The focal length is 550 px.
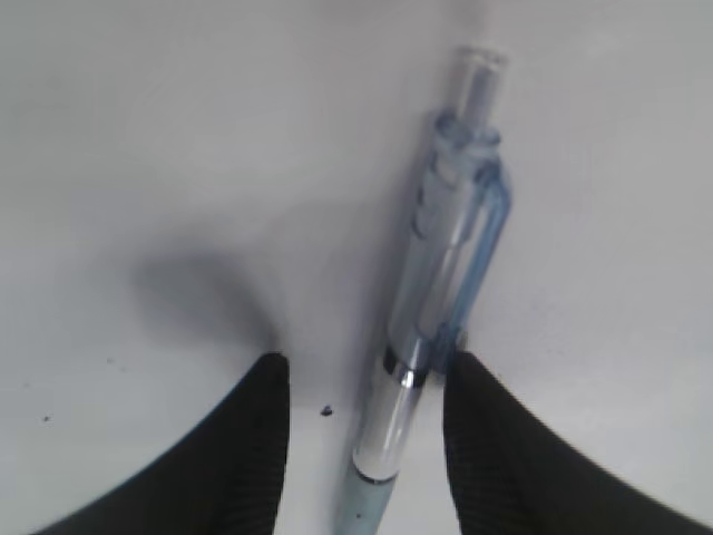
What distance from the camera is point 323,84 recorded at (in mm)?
87

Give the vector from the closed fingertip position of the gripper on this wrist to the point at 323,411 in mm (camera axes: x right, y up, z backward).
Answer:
(-10, -6, -8)

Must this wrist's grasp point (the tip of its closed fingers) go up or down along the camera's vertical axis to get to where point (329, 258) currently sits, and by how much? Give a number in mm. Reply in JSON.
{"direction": "up", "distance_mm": 30}

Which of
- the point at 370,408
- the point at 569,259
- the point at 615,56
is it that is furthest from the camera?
the point at 370,408

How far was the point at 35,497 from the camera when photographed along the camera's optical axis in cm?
14.8

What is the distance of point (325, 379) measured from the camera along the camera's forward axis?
4.83 inches

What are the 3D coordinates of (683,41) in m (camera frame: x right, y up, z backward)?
(0.050, 0.032, -0.084)

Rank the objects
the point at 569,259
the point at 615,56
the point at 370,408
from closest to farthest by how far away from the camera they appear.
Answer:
the point at 615,56, the point at 569,259, the point at 370,408

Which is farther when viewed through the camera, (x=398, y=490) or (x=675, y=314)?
(x=398, y=490)

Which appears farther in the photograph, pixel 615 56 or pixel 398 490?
pixel 398 490

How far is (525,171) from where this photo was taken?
3.76 inches

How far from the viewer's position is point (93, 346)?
118mm

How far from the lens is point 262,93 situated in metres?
0.09

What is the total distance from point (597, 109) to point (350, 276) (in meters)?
0.05

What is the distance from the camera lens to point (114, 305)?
11.2 centimetres

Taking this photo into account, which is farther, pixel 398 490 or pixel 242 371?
pixel 398 490

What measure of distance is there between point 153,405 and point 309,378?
0.04 meters

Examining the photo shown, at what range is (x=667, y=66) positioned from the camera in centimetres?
8.6

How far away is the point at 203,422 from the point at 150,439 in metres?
0.06

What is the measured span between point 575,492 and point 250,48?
77 millimetres

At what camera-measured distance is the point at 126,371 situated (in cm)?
12.2

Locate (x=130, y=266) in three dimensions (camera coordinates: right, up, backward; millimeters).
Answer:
(-44, -3, -107)

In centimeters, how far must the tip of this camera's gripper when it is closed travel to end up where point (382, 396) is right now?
0.4

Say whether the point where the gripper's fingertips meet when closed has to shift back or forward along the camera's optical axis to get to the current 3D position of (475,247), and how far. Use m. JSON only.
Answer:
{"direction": "back", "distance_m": 0.018}

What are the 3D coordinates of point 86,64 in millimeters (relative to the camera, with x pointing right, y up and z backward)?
(-42, 29, -86)

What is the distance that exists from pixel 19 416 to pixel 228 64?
0.10 m
